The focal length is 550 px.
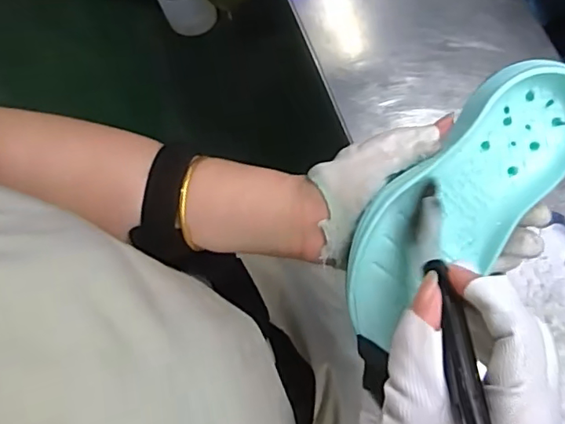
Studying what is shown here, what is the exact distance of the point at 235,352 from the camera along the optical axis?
29.9 cm

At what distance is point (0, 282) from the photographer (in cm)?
21.6

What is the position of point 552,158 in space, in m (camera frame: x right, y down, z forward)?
(0.161, -0.032, 0.311)

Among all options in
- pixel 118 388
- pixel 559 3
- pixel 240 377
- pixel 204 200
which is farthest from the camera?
pixel 559 3

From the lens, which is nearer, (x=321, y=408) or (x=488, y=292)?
(x=488, y=292)

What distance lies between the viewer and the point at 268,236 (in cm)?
34.9

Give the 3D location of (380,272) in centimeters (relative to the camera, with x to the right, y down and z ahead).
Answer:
(5.9, 3.6, 32.7)

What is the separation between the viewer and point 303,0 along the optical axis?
1.843ft

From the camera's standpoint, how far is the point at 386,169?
1.059ft

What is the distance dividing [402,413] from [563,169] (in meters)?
0.17

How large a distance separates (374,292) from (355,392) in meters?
0.17

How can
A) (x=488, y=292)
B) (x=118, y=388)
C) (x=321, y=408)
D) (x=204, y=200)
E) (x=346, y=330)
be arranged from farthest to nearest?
1. (x=346, y=330)
2. (x=321, y=408)
3. (x=204, y=200)
4. (x=488, y=292)
5. (x=118, y=388)

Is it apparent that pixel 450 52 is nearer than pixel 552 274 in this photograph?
No

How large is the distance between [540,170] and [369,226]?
0.355 feet

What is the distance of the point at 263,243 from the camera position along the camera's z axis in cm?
35.5

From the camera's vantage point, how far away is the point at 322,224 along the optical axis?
328 mm

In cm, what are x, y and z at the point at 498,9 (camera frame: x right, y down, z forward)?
(22.3, -20.9, 53.3)

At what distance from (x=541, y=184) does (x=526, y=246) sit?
3.8 cm

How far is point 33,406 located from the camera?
0.647ft

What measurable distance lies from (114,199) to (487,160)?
22.4 cm

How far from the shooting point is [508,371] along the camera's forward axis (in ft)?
0.76

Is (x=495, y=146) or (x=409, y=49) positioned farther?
(x=409, y=49)

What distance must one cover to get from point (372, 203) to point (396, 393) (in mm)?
113
